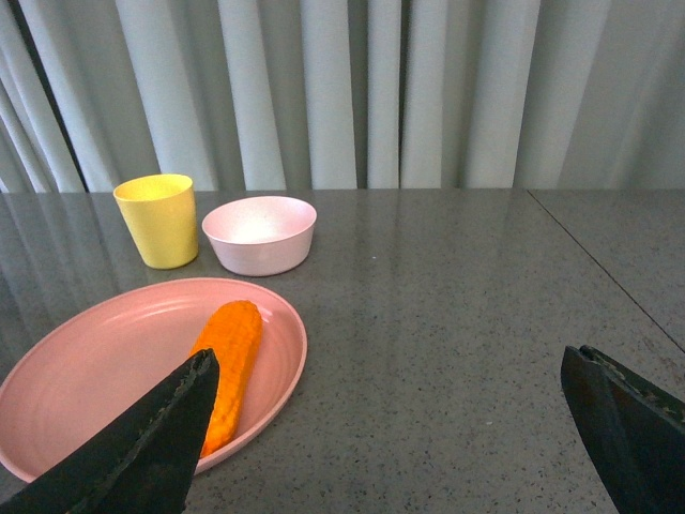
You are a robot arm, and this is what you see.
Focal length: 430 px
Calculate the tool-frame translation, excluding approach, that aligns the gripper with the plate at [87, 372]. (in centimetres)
left 19.9, then down 15.9
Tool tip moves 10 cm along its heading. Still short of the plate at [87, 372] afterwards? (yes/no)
yes
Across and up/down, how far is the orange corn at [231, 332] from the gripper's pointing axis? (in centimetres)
left 8.8, then down 12.6
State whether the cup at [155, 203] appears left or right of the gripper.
left
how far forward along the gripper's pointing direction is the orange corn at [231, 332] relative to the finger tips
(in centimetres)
16.2
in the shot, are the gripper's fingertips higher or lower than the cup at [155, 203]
lower
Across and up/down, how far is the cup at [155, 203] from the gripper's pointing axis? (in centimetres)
left 18.7, then down 8.5
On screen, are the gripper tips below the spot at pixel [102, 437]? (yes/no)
no
